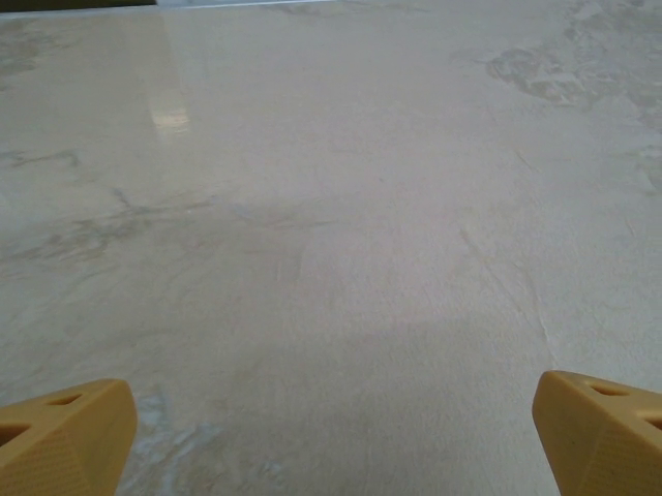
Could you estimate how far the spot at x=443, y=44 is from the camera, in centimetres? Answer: I'd say 32.4 cm.
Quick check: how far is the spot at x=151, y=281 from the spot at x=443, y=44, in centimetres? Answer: ~28.8 cm
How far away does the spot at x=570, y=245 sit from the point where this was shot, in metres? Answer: Its depth is about 0.195 m.
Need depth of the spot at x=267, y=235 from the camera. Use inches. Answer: Approximately 7.6 in.
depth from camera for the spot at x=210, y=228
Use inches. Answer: It's about 7.7 in away.
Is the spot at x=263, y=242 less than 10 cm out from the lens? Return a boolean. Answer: false
